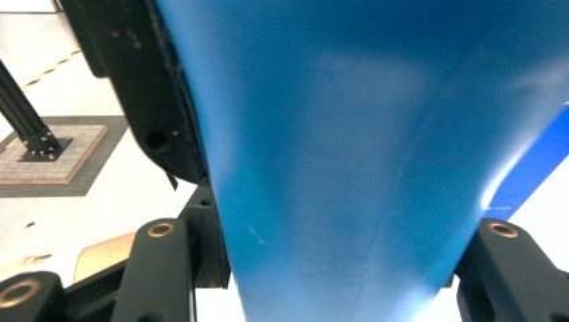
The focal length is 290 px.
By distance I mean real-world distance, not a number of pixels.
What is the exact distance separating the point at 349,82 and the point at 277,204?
0.032 metres

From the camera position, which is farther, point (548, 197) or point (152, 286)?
point (548, 197)

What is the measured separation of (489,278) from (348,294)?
0.033 m

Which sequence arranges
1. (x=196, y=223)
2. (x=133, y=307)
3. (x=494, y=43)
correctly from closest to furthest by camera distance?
1. (x=494, y=43)
2. (x=133, y=307)
3. (x=196, y=223)

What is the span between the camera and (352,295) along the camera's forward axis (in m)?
0.078

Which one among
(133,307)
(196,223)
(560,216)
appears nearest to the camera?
(133,307)

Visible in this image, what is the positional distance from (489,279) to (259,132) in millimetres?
63

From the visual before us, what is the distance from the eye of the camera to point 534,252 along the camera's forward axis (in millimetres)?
71

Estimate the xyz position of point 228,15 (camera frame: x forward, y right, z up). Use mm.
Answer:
(36, -7, 18)

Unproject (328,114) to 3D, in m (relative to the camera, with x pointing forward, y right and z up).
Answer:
(0.047, 0.007, 0.007)

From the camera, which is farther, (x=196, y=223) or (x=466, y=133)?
(x=196, y=223)

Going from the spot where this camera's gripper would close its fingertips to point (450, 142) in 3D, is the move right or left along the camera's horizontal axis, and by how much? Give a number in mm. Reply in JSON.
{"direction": "right", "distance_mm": 20}

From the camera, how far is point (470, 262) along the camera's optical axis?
79 millimetres

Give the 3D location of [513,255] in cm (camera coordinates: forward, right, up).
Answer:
(7.0, 5.6, -2.3)

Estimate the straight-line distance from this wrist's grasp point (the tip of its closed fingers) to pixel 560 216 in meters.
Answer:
0.345

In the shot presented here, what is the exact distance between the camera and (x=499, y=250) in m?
0.072

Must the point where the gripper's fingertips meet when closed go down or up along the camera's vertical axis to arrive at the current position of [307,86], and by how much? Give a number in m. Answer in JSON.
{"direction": "up", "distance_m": 0.017}

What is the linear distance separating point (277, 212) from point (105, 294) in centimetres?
5.3

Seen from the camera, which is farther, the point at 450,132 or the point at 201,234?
the point at 201,234

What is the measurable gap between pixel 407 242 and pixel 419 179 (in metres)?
0.018

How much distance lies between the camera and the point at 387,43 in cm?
3.8

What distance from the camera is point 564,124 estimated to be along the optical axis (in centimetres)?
25.8

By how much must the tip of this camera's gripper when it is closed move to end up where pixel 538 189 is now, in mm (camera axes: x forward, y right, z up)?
(219, 282, -27)

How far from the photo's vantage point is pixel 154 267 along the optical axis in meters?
0.069

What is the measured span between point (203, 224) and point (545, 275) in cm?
8.7

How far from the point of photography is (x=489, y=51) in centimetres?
3.6

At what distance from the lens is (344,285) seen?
0.075m
